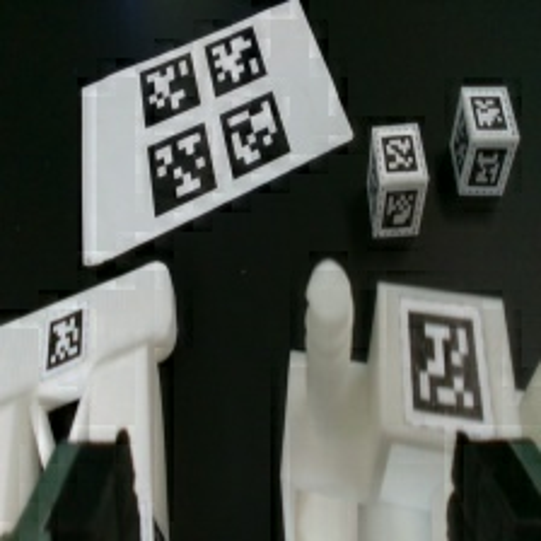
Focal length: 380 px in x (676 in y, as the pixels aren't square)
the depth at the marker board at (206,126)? 31.7 centimeters
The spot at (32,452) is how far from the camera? 20.5 centimeters
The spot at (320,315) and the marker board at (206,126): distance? 23.2 centimeters
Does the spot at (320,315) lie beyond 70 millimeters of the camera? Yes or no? yes
